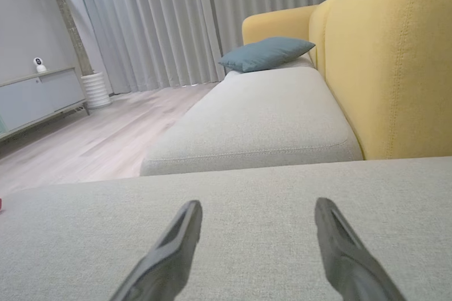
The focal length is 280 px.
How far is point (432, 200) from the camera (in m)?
0.332
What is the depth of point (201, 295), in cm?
25.6
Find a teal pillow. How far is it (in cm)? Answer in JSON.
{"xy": [275, 51], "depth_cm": 164.3}
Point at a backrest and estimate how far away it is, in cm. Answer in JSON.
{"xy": [450, 32], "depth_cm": 44.2}
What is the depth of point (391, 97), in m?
0.530
